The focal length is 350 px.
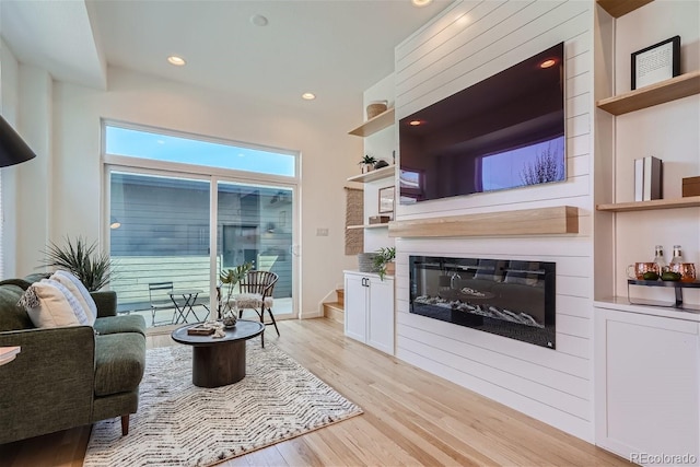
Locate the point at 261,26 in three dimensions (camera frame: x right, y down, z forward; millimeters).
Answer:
(-836, -1964, 3295)

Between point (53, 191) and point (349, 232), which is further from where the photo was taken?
point (349, 232)

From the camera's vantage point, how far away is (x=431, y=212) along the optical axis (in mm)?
3148

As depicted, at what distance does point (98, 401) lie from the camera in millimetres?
1939

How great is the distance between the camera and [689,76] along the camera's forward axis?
1684mm

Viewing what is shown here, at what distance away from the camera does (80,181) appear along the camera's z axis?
3922 millimetres

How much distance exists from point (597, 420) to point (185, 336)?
2.82m

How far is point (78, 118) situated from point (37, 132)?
47 centimetres

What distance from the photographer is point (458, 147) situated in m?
2.83

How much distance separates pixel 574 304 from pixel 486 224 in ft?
2.49

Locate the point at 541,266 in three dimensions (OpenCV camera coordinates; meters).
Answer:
(1.26, 0.22, 2.28)

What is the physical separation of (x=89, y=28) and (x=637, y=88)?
4.01 metres

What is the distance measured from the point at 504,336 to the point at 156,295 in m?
4.07

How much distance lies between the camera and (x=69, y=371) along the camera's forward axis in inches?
73.5

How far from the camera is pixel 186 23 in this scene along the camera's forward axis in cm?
325

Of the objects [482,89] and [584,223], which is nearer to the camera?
[584,223]

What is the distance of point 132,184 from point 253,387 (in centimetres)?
311

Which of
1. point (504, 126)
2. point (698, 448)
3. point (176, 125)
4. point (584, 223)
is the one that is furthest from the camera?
point (176, 125)

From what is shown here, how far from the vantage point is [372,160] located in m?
4.16

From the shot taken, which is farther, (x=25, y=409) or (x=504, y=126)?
(x=504, y=126)

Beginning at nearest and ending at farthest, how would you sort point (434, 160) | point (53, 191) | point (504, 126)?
1. point (504, 126)
2. point (434, 160)
3. point (53, 191)

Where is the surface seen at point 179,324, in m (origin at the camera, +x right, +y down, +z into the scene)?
(-2.24, 1.20, 4.57)

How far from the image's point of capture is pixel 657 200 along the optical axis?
1.80 metres
